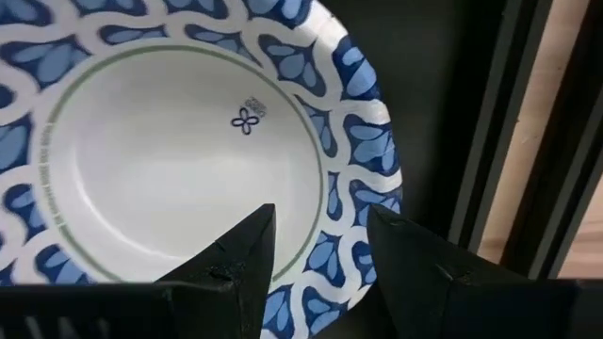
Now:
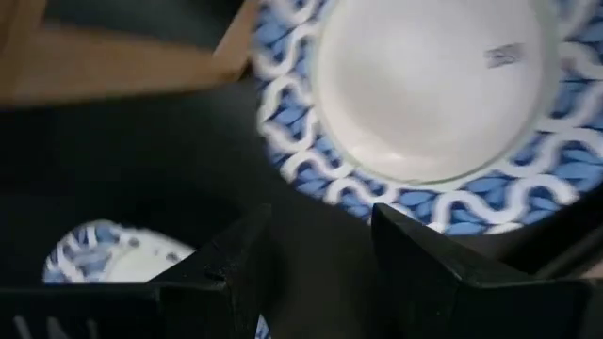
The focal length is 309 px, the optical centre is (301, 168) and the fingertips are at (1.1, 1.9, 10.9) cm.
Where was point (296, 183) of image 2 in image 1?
out of view
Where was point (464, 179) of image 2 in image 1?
[304, 255]
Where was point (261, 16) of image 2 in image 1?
out of view
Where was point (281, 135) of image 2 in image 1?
out of view
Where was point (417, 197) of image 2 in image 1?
[274, 303]
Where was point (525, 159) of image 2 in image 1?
[336, 210]
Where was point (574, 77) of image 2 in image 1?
[314, 111]
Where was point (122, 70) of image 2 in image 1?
out of view
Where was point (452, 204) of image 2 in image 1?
[303, 296]
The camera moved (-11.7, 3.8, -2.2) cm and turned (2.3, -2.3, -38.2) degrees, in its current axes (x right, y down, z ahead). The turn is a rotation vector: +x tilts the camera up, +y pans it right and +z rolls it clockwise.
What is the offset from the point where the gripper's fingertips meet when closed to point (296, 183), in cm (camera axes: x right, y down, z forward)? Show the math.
Same point in image 1: out of view, so can't triangulate
Depth ≈ 16.8 cm
Right of the camera = (x - centre x) · depth / focal length = (296 - 301) · 16.8 / 309 = -0.3 cm
Down from the camera = (y - centre y) · depth / focal length = (183 - 168) · 16.8 / 309 = 0.8 cm
From the fingertips = (right, down, depth) - fingertips = (-0.3, 0.8, 16.8) - (1.1, 1.9, 10.9) = (-1.4, -1.1, 5.9) cm
Between the fingers? no
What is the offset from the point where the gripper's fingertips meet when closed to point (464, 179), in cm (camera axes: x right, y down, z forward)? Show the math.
Same point in image 1: (304, 255)
Lens distortion: small
Corrected for the turn = (304, 255) rotated by (-2.3, 2.3, 38.2) degrees = (257, 254)
Shift in x = 257 - 464 = -207 px
Pixels from centre = 257 - 301 = -44 px
Depth = (focal length · move right - pixels from centre · move ahead) / shift = (309 · (-11.7) - (-44) · (-2.2)) / (-207) = (-3615.3 - 96.8) / (-207) = -3712.1 / (-207) = 17.9 cm
Right of the camera = (x - centre x) · depth / focal length = (464 - 301) · 17.9 / 309 = 9.4 cm
Down from the camera = (y - centre y) · depth / focal length = (179 - 168) · 17.9 / 309 = 0.6 cm
From the fingertips = (right, down, depth) - fingertips = (9.4, 0.6, 17.9) - (1.1, 1.9, 10.9) = (8.3, -1.3, 7.0) cm
Between the fingers? no
